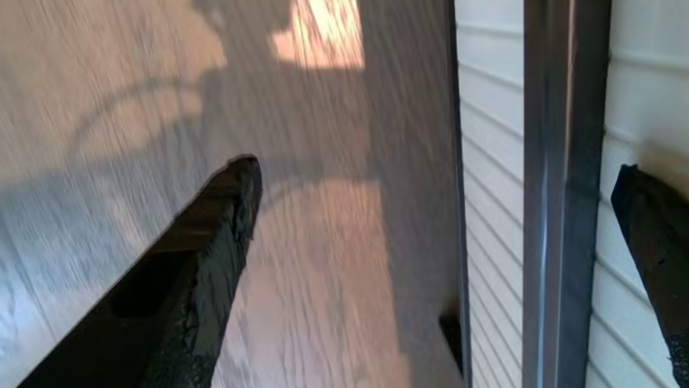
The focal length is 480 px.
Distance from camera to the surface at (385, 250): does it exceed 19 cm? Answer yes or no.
Yes
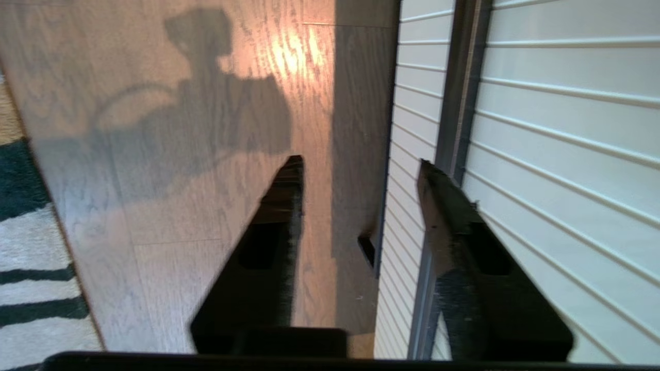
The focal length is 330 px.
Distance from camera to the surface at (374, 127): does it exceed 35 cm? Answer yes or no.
Yes
